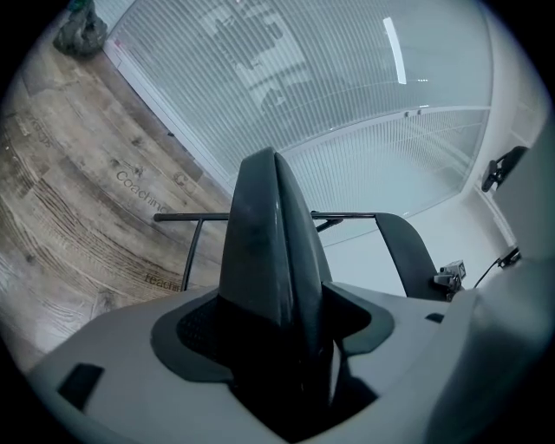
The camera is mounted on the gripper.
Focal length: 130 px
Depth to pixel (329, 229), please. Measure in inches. About 45.0 in.
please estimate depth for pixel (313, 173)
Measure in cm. Estimated at 69.9 cm.
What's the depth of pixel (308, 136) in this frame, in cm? 54.7 cm.
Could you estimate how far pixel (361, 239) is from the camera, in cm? 127.9 cm.
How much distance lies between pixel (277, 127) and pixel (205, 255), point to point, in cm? Looks like 62.1 cm.
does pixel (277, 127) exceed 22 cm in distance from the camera Yes.
